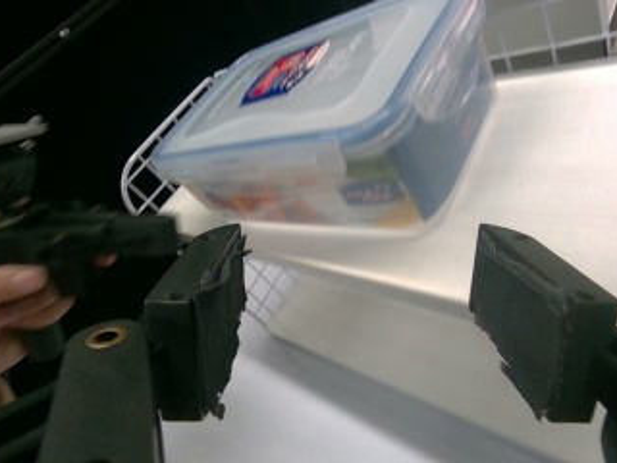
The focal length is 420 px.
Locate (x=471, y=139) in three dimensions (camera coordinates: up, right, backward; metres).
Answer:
(0.047, 0.083, -0.210)

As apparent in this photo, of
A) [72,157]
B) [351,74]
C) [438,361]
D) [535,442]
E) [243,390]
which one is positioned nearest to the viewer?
[351,74]

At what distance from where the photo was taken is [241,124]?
0.747ft

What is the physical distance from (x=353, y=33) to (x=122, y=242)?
0.632 feet

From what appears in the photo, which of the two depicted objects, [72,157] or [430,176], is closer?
[430,176]

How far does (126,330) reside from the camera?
7.0cm

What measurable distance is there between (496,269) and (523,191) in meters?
0.115

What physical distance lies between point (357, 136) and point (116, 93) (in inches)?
40.28

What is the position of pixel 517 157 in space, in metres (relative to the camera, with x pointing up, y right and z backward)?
(0.036, 0.101, -0.198)

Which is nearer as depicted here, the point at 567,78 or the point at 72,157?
the point at 567,78

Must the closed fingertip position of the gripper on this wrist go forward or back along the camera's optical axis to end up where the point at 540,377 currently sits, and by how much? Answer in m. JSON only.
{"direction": "back", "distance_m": 0.037}

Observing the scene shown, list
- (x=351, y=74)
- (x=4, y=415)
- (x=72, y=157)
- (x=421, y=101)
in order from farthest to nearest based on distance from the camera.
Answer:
(x=72, y=157)
(x=351, y=74)
(x=421, y=101)
(x=4, y=415)

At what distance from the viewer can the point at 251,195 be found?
9.82 inches

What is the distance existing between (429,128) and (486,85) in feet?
0.213

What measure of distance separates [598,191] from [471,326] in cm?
21.4

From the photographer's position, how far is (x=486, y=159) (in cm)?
20.7

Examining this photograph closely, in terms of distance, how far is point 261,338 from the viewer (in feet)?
1.669

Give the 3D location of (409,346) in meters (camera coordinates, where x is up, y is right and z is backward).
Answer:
(-0.104, 0.092, -0.378)

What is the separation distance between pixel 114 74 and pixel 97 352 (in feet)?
3.648

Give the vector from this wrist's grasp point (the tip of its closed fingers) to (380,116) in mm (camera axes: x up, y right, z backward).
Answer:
(51, 15, -49)

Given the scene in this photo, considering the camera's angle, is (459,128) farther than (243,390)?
No

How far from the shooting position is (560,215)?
0.168 metres

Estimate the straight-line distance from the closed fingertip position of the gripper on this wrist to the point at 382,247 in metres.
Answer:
0.097

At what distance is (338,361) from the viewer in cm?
41.3

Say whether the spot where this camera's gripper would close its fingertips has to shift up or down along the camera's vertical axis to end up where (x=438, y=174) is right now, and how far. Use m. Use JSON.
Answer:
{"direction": "up", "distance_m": 0.032}

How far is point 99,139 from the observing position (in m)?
1.001

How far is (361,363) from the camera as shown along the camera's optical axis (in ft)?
1.298
